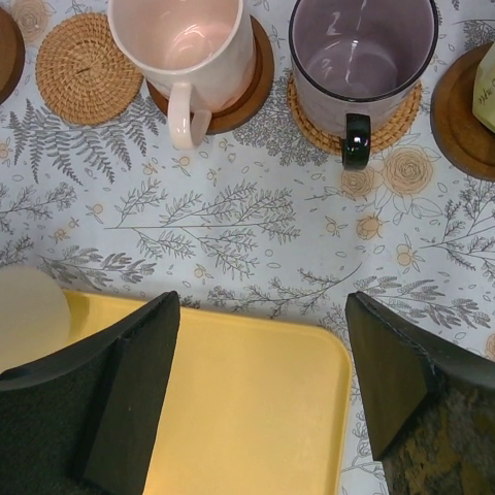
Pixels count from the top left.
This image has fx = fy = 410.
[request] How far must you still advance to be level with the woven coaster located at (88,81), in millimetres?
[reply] 259
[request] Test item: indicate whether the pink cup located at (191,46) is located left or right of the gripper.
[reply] left
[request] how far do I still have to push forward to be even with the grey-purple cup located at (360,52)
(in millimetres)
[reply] 245
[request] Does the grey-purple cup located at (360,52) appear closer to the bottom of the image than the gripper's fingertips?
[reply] no
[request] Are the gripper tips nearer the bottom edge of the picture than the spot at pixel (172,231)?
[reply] yes
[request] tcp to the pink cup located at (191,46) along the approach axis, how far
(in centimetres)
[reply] 25.5
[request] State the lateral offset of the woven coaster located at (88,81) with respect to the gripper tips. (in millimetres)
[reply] 155 left
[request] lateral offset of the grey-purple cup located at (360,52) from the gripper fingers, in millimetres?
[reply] 76 right
